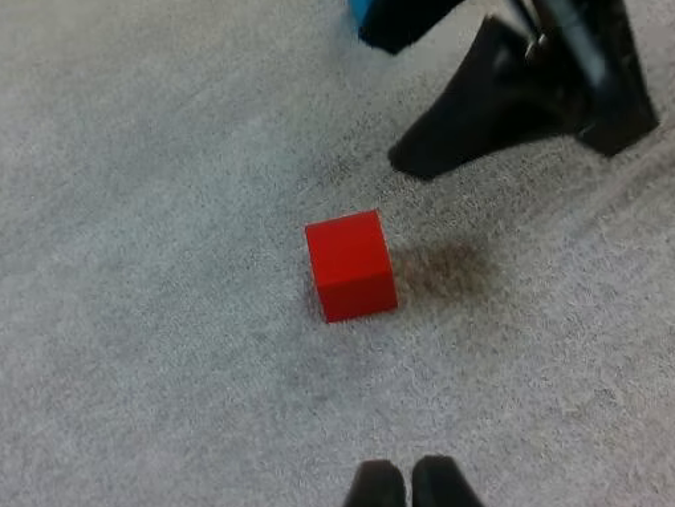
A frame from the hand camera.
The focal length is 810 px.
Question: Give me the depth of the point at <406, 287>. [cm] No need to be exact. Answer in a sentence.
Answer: The point at <406, 287> sits 43 centimetres from the camera.

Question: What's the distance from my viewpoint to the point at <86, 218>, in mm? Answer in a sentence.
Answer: The point at <86, 218> lies at roughly 483 millimetres from the camera.

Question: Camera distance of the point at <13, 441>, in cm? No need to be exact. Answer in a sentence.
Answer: The point at <13, 441> lies at roughly 41 centimetres from the camera.

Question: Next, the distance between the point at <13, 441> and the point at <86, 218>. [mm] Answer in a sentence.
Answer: The Euclidean distance from the point at <13, 441> to the point at <86, 218> measures 137 millimetres.

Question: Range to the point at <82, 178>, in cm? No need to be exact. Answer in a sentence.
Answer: The camera is separated from the point at <82, 178> by 50 centimetres.

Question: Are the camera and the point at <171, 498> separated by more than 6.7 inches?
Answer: Yes.

